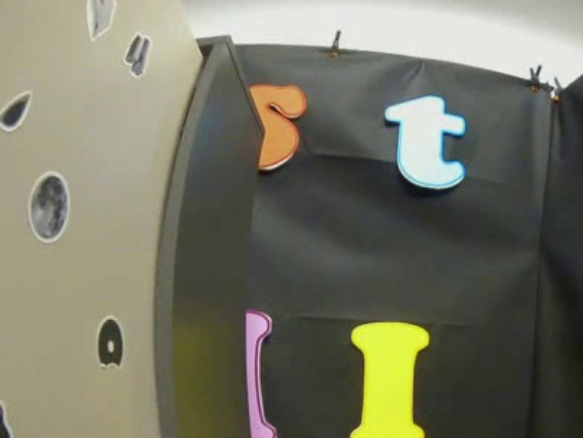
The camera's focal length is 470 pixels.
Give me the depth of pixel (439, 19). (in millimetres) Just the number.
1158
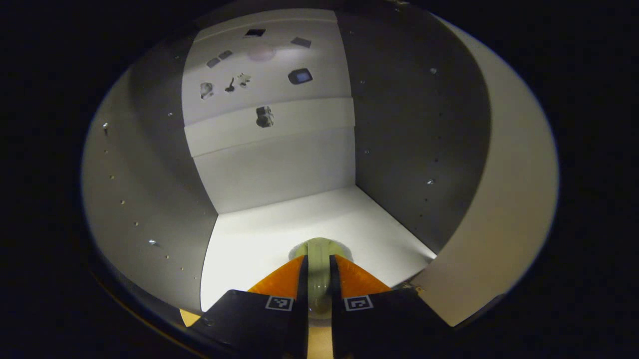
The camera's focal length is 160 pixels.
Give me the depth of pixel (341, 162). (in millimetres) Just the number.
370
